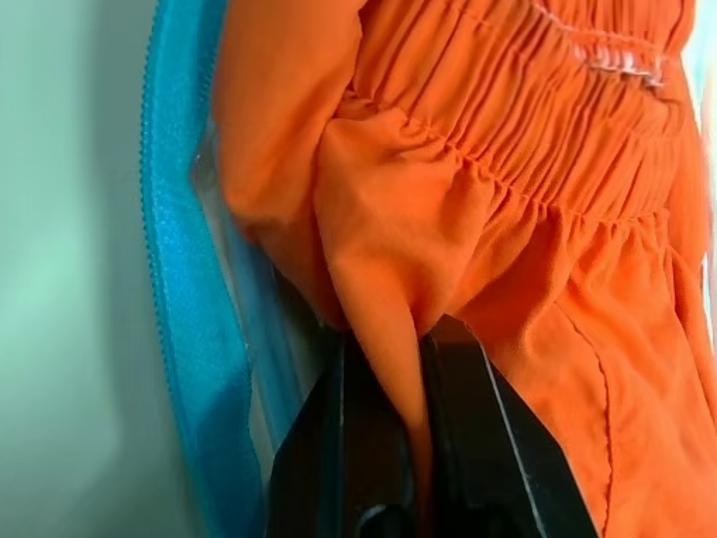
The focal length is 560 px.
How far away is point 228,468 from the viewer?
7.7 centimetres

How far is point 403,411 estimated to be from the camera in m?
0.066

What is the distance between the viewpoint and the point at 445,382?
68 millimetres

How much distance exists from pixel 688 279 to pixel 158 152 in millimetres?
147

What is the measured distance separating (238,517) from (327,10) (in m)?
0.070

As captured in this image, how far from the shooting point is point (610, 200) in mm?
119

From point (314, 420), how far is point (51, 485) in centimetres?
4.1

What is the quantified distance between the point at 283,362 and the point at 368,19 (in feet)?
0.180

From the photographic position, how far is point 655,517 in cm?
11.5

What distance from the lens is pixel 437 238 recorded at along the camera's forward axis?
0.082m

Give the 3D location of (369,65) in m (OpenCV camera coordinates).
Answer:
(0.002, -0.032, 0.088)

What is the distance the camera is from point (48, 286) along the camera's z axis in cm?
7.9

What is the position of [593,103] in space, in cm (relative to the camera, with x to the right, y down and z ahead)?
(4.8, -3.4, 11.2)

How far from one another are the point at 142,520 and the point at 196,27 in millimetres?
72

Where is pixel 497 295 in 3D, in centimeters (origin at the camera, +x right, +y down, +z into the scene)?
(2.6, 0.5, 10.2)

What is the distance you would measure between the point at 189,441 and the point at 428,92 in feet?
0.213

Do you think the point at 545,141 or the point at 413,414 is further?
the point at 545,141

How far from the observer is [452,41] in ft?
0.298

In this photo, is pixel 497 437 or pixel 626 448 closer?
pixel 497 437

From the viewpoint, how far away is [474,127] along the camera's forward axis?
0.314 feet

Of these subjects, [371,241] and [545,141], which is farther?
[545,141]
